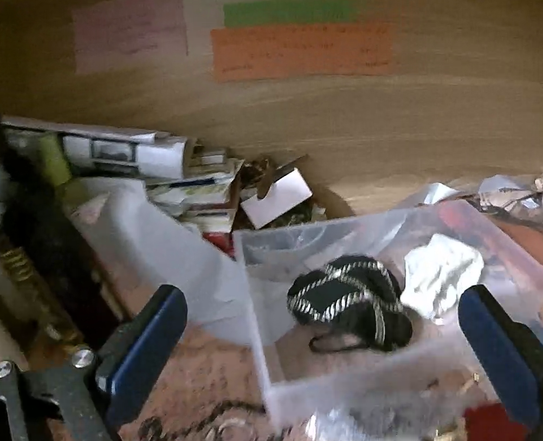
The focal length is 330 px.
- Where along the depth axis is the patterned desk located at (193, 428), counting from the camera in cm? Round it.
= 22
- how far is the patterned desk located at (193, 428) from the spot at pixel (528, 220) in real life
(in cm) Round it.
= 51
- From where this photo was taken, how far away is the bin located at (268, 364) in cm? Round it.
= 19
